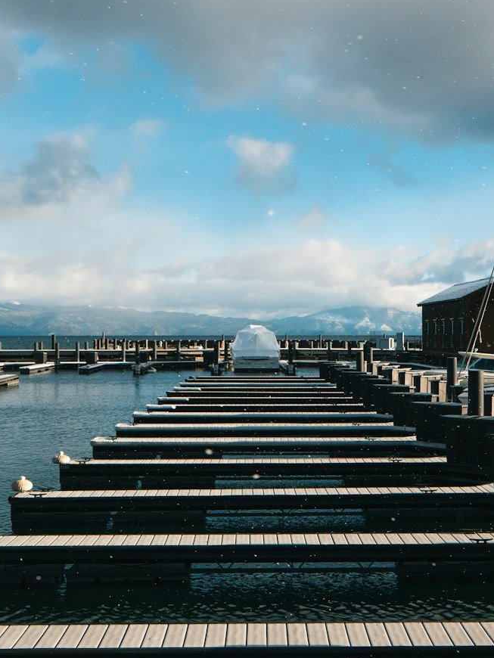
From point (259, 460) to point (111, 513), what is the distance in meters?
4.71

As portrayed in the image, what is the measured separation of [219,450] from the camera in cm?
2182

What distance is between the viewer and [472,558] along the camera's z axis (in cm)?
1280

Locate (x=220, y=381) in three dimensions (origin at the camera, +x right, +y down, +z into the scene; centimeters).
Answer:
(-146, 302, 4282)

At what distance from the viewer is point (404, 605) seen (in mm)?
11723

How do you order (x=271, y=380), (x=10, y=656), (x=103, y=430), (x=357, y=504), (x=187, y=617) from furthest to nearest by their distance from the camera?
(x=271, y=380), (x=103, y=430), (x=357, y=504), (x=187, y=617), (x=10, y=656)

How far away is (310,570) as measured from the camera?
1325cm

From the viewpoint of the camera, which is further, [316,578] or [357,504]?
[357,504]

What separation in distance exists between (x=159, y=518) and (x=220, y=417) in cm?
1166

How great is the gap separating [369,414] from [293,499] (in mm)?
12287

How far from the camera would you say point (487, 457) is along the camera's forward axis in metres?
17.3

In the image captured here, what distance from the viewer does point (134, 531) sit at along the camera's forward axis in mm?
15954

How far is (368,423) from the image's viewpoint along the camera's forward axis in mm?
25688

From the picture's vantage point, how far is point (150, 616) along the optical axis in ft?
38.2

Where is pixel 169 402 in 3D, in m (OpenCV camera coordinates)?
(-3.24, 3.16, 32.19)

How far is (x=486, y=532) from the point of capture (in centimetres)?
1344

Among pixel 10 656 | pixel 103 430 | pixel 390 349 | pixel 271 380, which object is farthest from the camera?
pixel 390 349

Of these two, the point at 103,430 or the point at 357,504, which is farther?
the point at 103,430

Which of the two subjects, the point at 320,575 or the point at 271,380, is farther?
the point at 271,380

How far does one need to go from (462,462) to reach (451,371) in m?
8.81

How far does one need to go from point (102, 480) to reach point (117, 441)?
2.72 metres

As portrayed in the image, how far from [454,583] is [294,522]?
185 inches

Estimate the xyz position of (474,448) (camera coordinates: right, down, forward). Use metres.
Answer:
(5.43, 2.87, 17.52)
